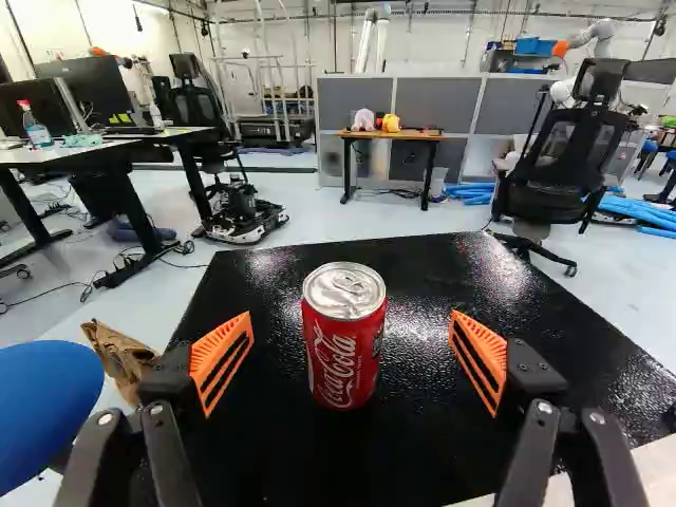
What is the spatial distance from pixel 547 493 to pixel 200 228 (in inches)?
99.19

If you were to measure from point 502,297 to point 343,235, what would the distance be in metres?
1.917

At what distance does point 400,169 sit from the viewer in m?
2.968

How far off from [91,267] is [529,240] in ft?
10.156

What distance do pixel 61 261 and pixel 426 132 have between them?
3225 millimetres

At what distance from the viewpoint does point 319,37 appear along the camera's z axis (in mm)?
5611

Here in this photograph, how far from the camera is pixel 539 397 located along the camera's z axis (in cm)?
11.3

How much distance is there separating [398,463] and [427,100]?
122.41 inches

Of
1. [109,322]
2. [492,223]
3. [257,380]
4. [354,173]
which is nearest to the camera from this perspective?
[257,380]

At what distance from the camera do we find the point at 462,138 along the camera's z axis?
2.732 metres

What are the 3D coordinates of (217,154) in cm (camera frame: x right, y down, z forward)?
(-129.5, -107.1, 247.8)

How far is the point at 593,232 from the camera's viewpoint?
2244 millimetres

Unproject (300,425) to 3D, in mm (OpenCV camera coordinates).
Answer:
(-37, 124, 194)

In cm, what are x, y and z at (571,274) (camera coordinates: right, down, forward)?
(151.4, 7.1, 169.8)

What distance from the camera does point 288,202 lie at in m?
2.821

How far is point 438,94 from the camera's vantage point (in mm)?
2537

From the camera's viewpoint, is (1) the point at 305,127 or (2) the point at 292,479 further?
(1) the point at 305,127

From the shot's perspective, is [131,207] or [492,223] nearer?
[131,207]

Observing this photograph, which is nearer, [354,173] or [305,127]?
[354,173]

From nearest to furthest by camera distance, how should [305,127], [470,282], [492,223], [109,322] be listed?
[470,282]
[109,322]
[492,223]
[305,127]

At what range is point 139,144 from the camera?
1.317 m

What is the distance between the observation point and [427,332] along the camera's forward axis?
268 millimetres

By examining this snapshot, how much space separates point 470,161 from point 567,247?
1.381 meters
